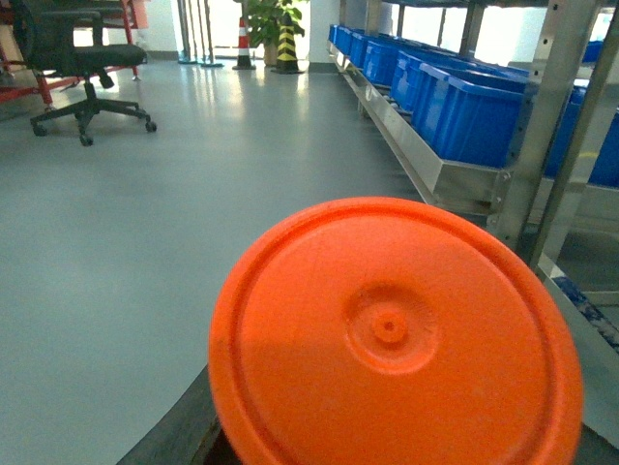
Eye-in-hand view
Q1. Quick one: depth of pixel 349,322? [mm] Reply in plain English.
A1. About 70 mm from the camera.

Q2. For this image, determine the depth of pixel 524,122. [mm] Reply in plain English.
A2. Estimated at 719 mm.

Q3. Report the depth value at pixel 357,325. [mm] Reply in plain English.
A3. 70 mm or so.

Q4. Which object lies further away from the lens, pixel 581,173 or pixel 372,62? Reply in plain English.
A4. Farther: pixel 372,62

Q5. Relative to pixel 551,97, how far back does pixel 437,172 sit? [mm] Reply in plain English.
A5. Pixel 437,172 is farther by 137 mm.

